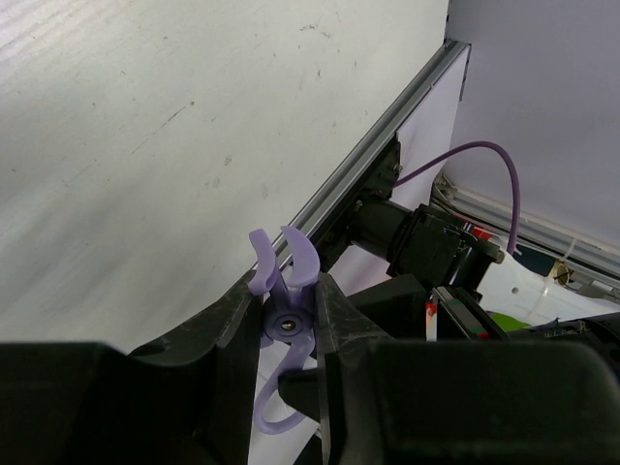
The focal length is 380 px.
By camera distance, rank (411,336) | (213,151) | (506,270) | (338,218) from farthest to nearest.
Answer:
(338,218) → (506,270) → (213,151) → (411,336)

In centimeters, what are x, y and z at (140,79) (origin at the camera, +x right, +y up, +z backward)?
(-7.4, 7.2, -17.3)

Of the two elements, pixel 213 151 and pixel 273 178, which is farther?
pixel 273 178

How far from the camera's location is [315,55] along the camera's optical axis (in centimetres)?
26.7

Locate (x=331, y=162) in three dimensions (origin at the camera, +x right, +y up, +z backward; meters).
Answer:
(0.027, 0.069, -0.356)

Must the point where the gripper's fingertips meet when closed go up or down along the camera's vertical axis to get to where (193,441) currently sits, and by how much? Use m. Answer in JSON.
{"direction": "down", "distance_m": 0.018}

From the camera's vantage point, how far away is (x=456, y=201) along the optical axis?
719 millimetres

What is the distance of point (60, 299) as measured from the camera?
190 mm

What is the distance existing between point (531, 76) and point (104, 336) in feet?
1.84

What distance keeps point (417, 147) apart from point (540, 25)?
19.2 cm

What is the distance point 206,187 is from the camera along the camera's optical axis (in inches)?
9.39

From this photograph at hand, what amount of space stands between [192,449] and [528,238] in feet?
2.43

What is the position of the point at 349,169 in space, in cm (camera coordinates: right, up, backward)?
(4.9, 7.0, -39.8)

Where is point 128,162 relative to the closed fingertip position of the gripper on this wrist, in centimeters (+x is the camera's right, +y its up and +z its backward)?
(-8.1, 5.3, -3.7)

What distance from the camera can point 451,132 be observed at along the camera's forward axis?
0.63m

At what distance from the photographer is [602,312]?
371 millimetres

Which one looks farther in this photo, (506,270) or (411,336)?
(506,270)

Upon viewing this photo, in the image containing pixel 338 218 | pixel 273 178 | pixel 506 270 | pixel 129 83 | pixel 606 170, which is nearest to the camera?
pixel 129 83

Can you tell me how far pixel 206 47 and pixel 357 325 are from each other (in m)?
0.17

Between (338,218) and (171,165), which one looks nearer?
(171,165)

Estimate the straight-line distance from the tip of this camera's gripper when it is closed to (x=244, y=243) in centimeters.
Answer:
15.6

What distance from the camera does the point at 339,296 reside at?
112 mm

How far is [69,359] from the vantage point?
0.110 ft

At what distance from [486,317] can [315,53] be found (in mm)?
205

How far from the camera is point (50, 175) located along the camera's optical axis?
0.525 feet

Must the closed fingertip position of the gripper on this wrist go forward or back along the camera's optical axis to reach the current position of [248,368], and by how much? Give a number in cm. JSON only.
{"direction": "back", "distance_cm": 4.0}

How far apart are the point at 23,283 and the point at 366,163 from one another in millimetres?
320
